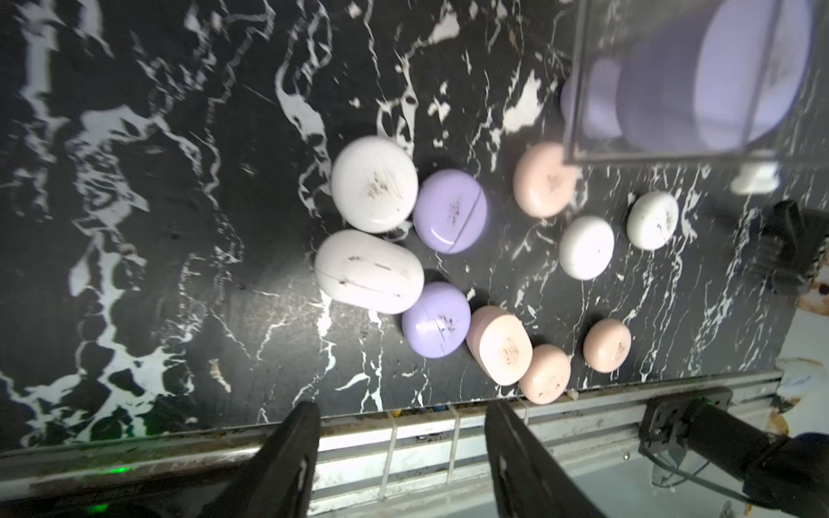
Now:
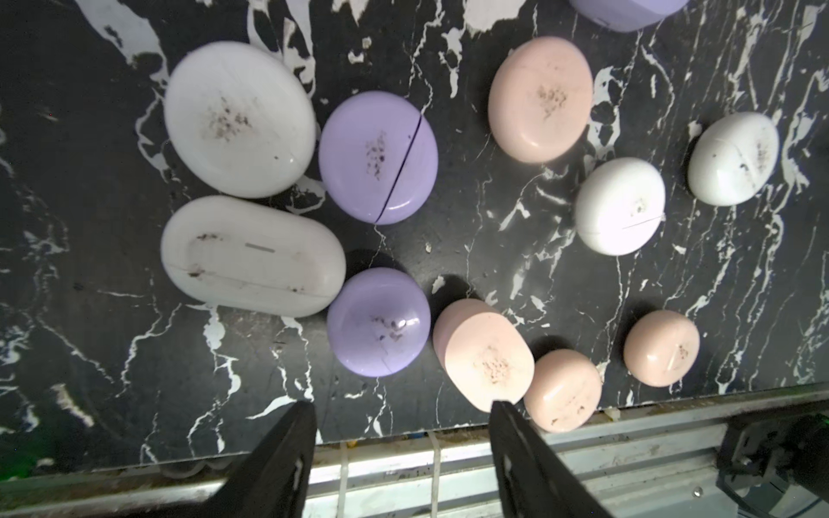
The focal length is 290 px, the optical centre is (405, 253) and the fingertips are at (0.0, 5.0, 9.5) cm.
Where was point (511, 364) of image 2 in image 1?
[519, 351]
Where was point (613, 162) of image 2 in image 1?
[583, 217]
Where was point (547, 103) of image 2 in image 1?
[552, 184]
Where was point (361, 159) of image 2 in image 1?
[445, 212]
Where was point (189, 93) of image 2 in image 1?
[356, 167]
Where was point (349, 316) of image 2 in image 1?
[424, 314]
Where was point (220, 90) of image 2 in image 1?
[374, 168]
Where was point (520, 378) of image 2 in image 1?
[523, 362]
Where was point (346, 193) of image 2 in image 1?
[431, 232]
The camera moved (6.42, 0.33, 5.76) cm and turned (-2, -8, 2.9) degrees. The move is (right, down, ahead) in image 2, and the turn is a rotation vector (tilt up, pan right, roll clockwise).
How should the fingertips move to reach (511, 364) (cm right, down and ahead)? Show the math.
Match in image 1: (519, 351)
Lens distortion: small
Corrected for the turn = (519, 351) rotated by (2, 8, -2.9) degrees = (572, 339)
Parallax in x = 572 - 511 = 61 px
Pixels from centre = 572 - 405 = 167 px
Depth = (focal length * move right - pixels from centre * move ahead) / parallax = (290 * 6.42 - 167 * 5.76) / 61 = (1861.8 - 961.92) / 61 = 899.88 / 61 = 14.8 cm
Right of the camera ≈ 5.4 cm
Down from the camera ≈ 5.3 cm
Offset = (right, down, depth) - fingertips = (5.4, 5.3, 14.8) - (0.0, 5.0, 9.5) = (5.4, 0.3, 5.3) cm
Between the fingers? no
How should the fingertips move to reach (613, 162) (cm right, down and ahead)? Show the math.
Match in image 1: (583, 217)
Lens distortion: small
Corrected for the turn = (583, 217) rotated by (2, 8, -2.9) degrees = (643, 191)
Parallax in x = 643 - 613 = 30 px
Pixels from centre = 643 - 405 = 238 px
Depth = (focal length * move right - pixels from centre * move ahead) / parallax = (290 * 6.42 - 238 * 5.76) / 30 = (1861.8 - 1370.88) / 30 = 490.92 / 30 = 16.4 cm
Right of the camera ≈ 11.8 cm
Down from the camera ≈ -4.8 cm
Offset = (right, down, depth) - fingertips = (11.8, -4.8, 16.4) - (0.0, 5.0, 9.5) = (11.8, -9.8, 6.9) cm
Between the fingers? no
